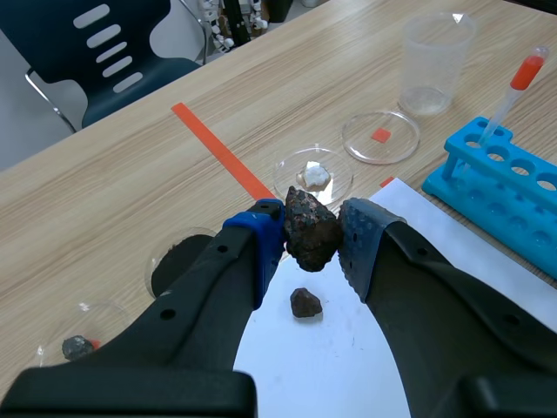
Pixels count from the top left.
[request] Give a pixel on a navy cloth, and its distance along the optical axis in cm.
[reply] not in the image
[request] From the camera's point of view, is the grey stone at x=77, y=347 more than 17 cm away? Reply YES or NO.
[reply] YES
